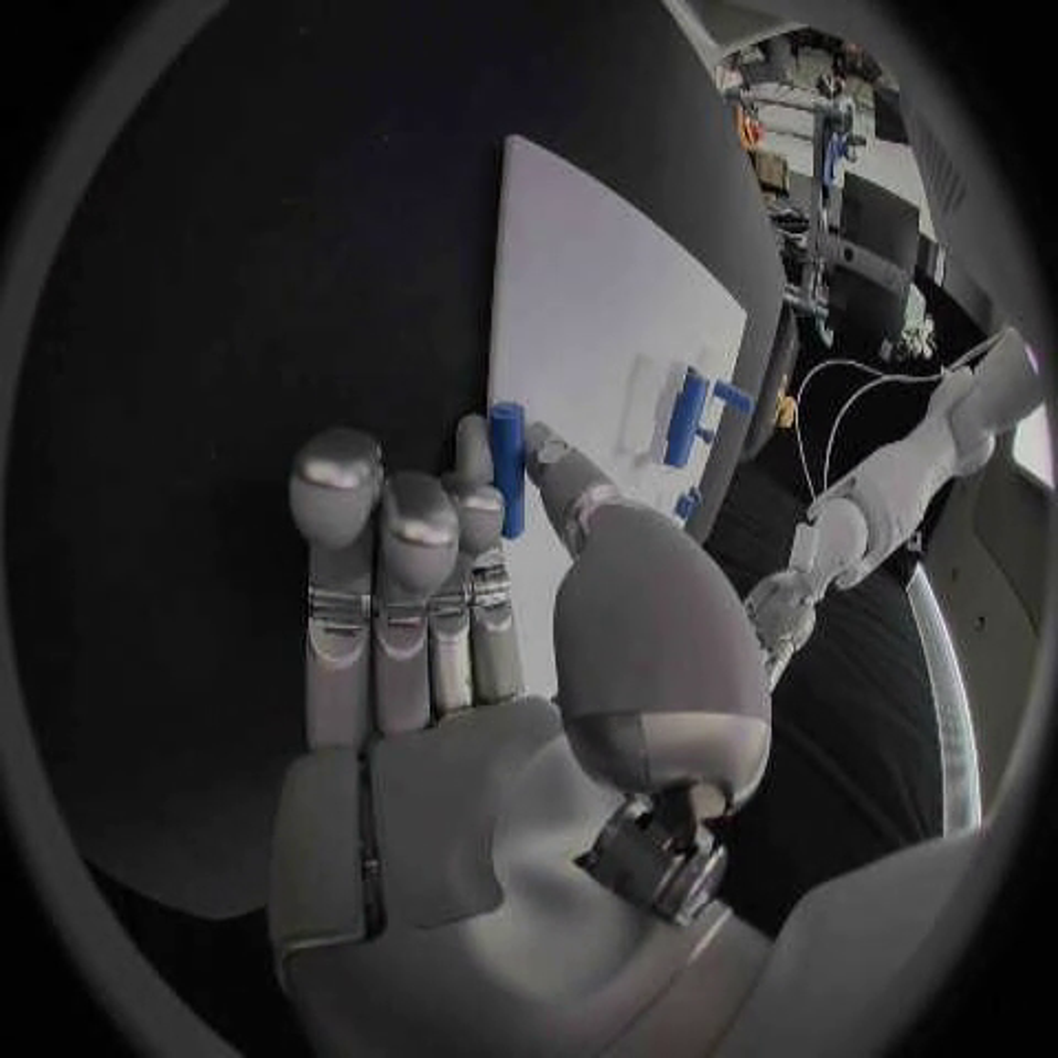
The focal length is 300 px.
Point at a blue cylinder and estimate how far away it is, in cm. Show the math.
Pixel: (684, 419)
Edges: (672, 466), (698, 373)
Size in pixels = sqrt((698 - 672)^2 + (466 - 373)^2) = 97 px
Physical size ≈ 6.3 cm
Depth = focal length * physical size / size in pixels = 300 * 6.3 / 97 = 19.5 cm
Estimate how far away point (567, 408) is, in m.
0.156
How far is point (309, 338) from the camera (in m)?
0.074
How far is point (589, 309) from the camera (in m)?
0.136
